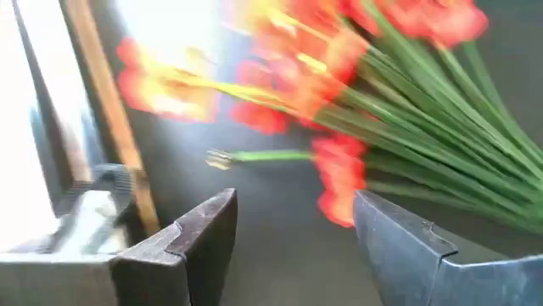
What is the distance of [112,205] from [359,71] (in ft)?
0.569

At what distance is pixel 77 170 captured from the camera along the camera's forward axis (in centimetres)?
20.6

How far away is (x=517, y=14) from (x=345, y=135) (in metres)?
0.082

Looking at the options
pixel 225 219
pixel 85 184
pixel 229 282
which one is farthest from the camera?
pixel 85 184

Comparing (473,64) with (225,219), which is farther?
(473,64)

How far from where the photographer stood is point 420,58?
0.408 feet

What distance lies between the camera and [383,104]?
0.131 metres

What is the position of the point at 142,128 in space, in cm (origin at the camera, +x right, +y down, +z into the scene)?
(-9.5, -2.0, 19.9)

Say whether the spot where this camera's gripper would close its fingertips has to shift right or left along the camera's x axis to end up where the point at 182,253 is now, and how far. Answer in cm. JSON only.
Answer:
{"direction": "left", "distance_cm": 3.0}

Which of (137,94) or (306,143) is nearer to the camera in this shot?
(306,143)

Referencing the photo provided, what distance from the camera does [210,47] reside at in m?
0.170

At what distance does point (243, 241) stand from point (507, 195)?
0.132 meters

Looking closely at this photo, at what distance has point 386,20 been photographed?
12.8 centimetres

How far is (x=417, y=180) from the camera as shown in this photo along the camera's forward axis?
13.0 cm

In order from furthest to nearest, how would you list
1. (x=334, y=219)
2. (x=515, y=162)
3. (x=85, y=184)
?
(x=85, y=184)
(x=334, y=219)
(x=515, y=162)

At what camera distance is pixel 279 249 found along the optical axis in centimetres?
15.7

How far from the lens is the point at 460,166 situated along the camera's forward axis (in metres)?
0.119

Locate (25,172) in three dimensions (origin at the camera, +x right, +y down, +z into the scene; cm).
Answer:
(-21.1, 1.5, 23.1)

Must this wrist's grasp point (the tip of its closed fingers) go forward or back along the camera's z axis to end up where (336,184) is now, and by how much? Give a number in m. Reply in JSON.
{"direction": "forward", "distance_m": 0.029}

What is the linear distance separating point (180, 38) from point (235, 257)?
14.5cm

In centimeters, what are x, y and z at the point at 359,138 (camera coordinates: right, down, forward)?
(4.3, -0.8, 13.6)

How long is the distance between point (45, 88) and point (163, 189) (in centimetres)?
13.5

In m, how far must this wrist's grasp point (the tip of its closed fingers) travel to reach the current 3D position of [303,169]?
0.042

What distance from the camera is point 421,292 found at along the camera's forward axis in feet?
0.215

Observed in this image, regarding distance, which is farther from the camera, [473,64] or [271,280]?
[271,280]

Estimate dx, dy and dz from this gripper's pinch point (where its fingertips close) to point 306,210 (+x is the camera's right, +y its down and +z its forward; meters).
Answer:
(0.008, 0.011, 0.040)

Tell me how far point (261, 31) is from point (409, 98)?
8.4cm
